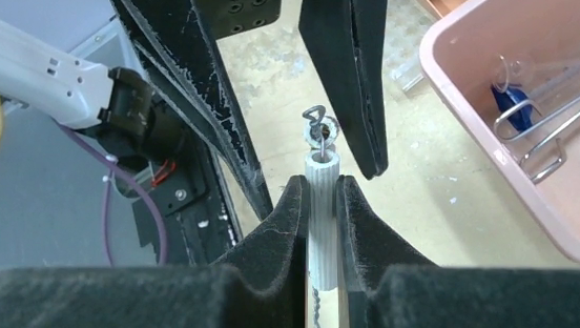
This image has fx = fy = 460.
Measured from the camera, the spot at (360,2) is 5.5 inches away.
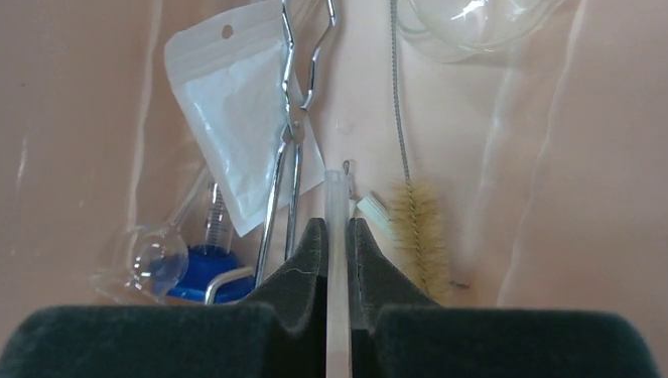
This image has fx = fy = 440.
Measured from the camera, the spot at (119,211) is 7.8 inches away.
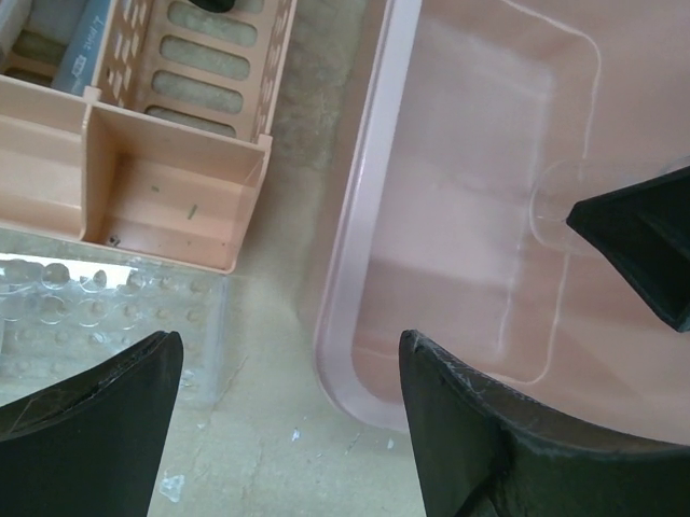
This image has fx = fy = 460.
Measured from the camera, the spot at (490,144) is 14.4 inches away.
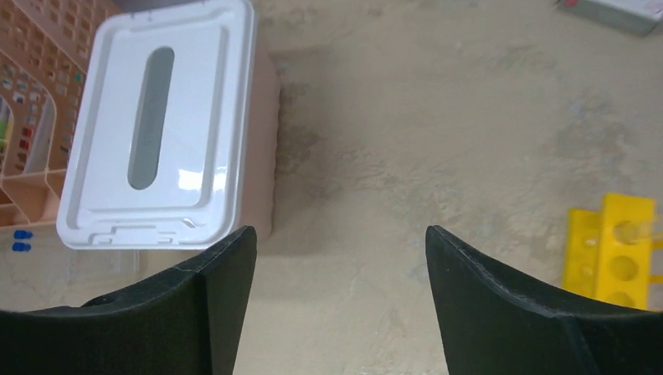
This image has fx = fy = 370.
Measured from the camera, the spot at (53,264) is 22.9 inches away.
